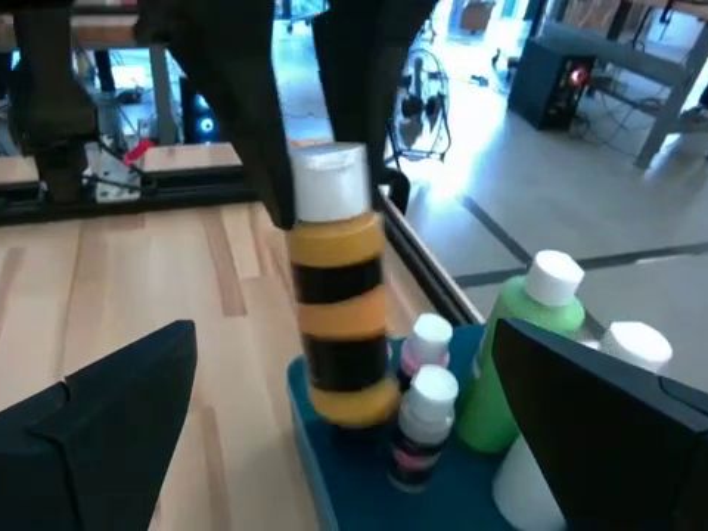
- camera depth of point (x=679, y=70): 103.9 inches
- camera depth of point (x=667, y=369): 65.0 inches
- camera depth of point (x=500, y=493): 13.1 inches
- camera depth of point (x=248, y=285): 19.3 inches
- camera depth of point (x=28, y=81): 16.8 inches
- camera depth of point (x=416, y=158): 100.2 inches
